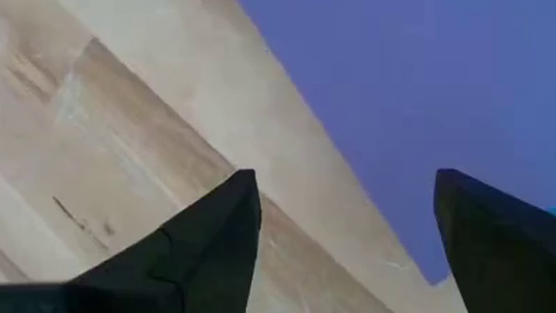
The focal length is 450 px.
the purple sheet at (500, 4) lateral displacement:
Right by 6.2 centimeters
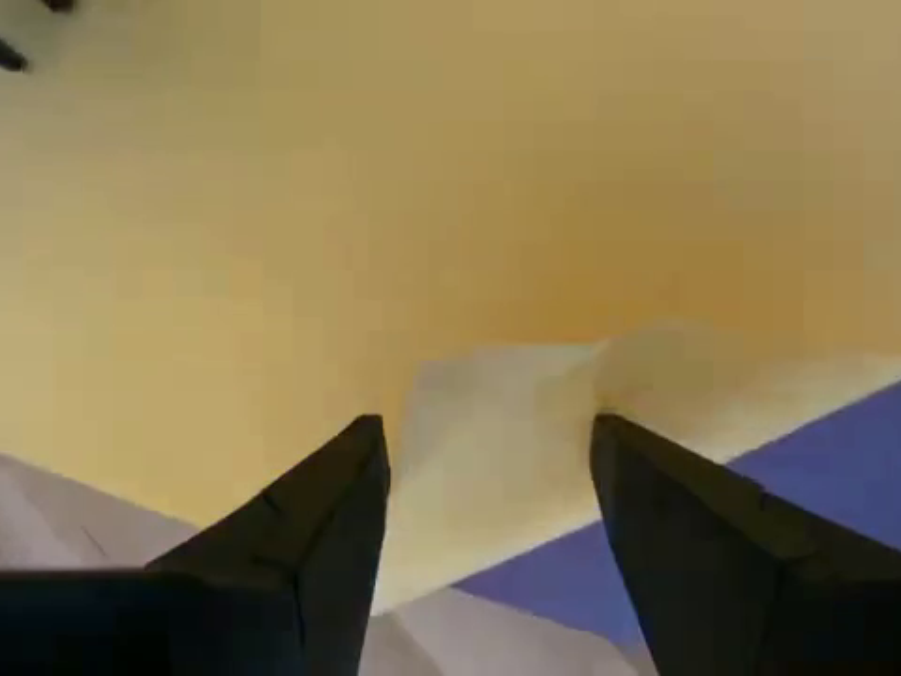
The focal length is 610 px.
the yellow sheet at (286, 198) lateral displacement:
Left by 5.1 centimeters
